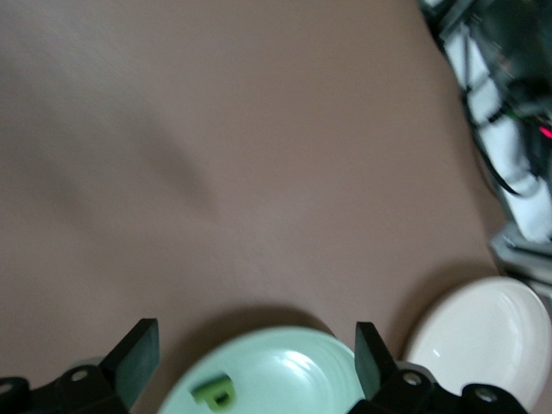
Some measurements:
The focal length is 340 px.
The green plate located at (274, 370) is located 5.9 inches from the end effector's fingertips.
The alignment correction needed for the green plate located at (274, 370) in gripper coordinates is 0.3 inches right and 3.5 inches down.
